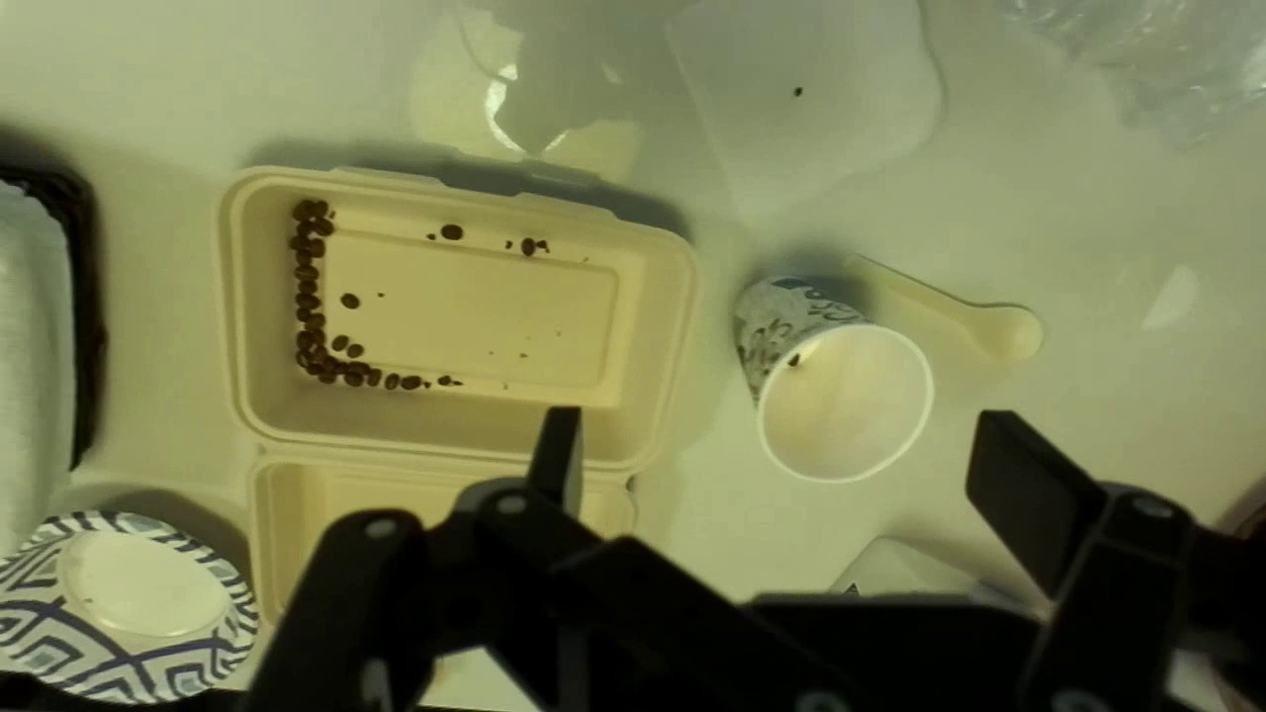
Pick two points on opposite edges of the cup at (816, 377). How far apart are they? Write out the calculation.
Real span ≈ 8.3 cm
Endpoints: (752, 394), (921, 351)
Span in the image = √((921 − 752)² + (394 − 351)²) = 174 px
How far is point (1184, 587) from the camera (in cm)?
9.0
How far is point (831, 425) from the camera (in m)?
0.406
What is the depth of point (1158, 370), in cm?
50.4
